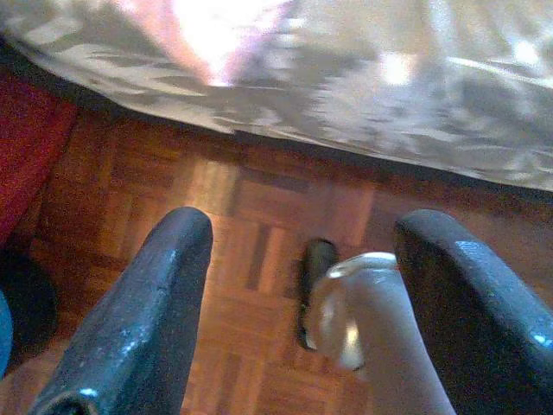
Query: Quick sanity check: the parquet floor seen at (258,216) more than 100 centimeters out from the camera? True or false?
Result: False.
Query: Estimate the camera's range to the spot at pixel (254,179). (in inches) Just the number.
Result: 26.3
